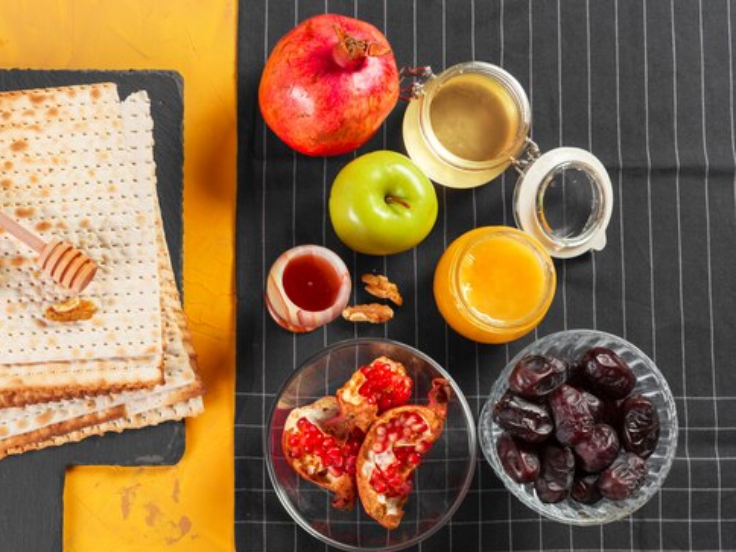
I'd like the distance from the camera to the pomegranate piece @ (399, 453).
75.4cm
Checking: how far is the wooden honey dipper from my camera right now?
77.6cm
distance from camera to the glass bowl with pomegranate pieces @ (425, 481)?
80.0cm
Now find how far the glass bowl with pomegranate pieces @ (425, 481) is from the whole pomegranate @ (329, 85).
25.4cm
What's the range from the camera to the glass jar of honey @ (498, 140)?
80.9cm
